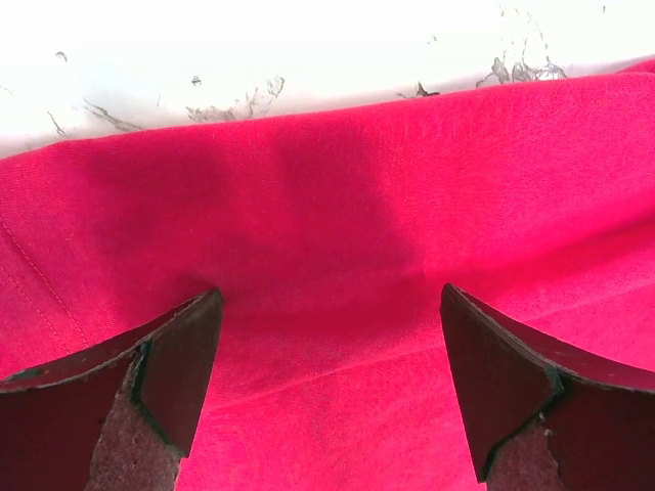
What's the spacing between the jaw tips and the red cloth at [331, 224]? 2.8 centimetres
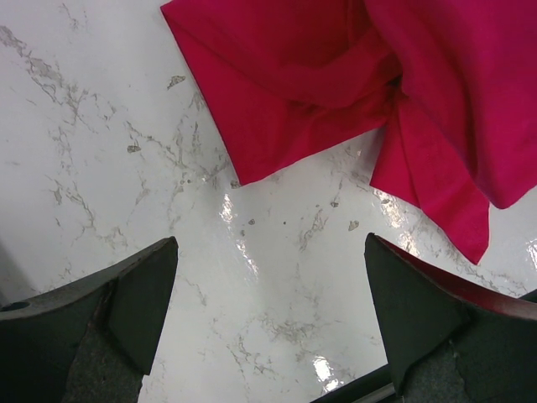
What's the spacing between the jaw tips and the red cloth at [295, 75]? 13.6 centimetres
